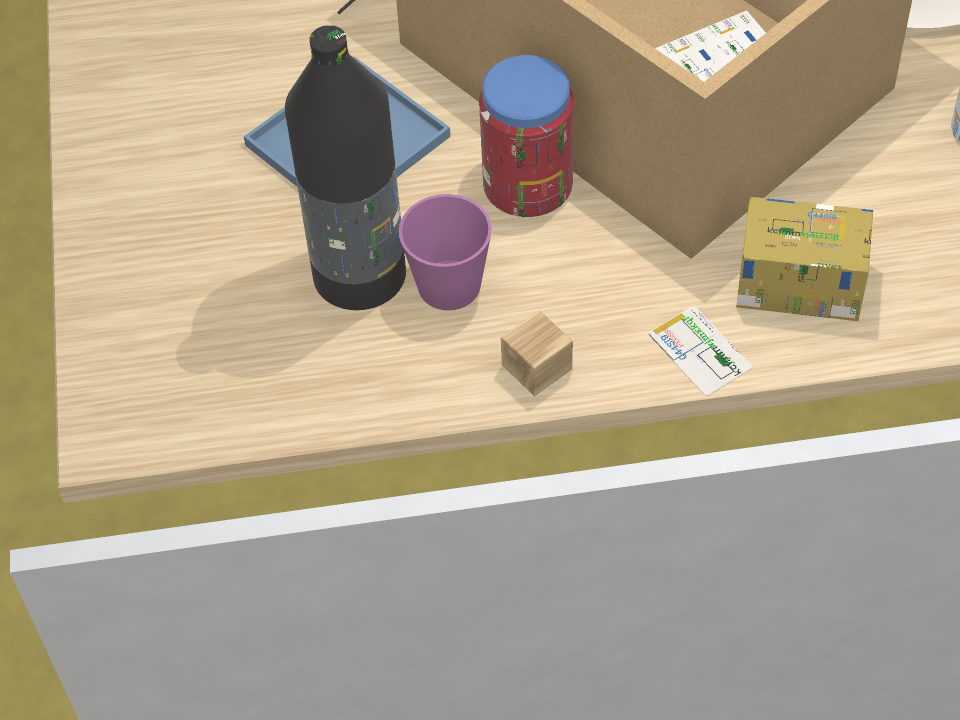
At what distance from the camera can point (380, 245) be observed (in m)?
1.77

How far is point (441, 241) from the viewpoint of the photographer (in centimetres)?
184.4

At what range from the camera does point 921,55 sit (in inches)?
78.65

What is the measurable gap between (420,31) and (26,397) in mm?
1162

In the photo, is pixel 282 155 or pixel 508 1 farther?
pixel 282 155

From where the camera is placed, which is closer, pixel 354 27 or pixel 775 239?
pixel 775 239

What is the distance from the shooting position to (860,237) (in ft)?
5.81

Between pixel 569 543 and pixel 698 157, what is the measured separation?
0.37 m

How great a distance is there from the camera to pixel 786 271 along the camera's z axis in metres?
1.77

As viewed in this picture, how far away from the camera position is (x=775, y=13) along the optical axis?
6.626 ft

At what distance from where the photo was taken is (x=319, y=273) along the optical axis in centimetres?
181.5

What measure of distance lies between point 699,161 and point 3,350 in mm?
1512

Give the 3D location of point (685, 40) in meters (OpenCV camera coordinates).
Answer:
(0.207, -0.322, 2.000)

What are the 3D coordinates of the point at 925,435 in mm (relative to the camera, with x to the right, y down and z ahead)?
(353, 60, 1572)

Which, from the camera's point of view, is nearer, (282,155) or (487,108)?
(487,108)

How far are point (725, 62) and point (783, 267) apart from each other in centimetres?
30.6

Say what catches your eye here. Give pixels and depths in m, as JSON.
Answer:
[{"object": "jar", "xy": [526, 135], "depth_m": 1.792}, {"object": "cup", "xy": [446, 242], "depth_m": 1.846}]

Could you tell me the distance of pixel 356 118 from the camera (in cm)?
164.2
